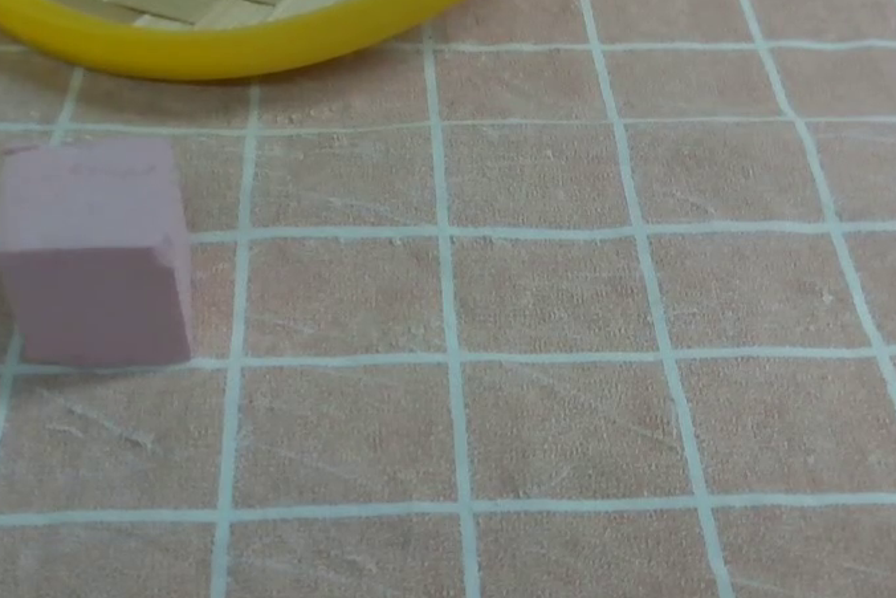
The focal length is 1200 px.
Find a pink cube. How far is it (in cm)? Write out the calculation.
Position in the image: (92, 234)
Opposite edges: (90, 143), (97, 366)
Apparent size = √((97 - 90)² + (366 - 143)²) = 223 px
Actual size ≈ 4.7 cm
Distance = focal length × actual size / apparent size = 1200 × 4.7 / 223 = 25.3 cm
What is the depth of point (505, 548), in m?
0.234
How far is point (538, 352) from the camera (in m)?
0.268
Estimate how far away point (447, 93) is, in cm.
32.9
